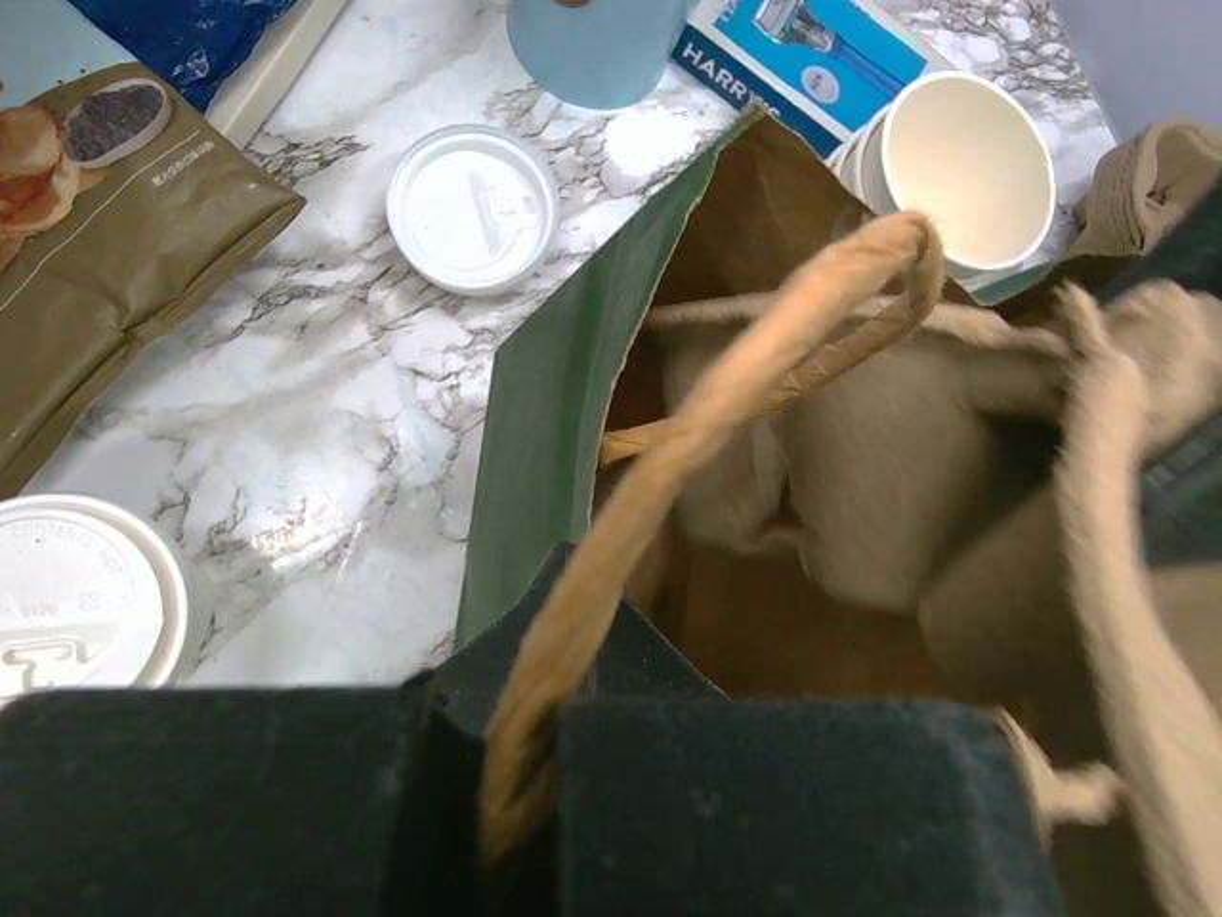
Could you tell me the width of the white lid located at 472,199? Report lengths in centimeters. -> Roughly 9.0 centimetres.
